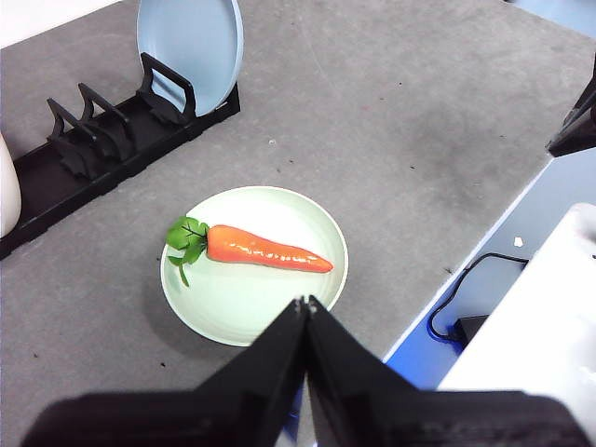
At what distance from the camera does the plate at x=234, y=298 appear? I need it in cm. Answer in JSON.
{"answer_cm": 45.9}
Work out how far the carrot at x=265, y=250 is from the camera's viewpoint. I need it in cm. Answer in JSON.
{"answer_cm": 46.7}
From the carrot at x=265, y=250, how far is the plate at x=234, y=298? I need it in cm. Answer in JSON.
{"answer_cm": 6.2}
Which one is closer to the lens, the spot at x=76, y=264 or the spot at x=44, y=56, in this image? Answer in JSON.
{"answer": "spot at x=76, y=264"}
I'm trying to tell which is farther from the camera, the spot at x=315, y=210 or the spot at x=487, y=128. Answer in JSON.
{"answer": "spot at x=487, y=128"}
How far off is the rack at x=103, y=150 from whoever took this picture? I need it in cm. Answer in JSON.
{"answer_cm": 54.9}
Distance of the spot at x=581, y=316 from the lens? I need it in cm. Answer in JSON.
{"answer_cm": 44.9}
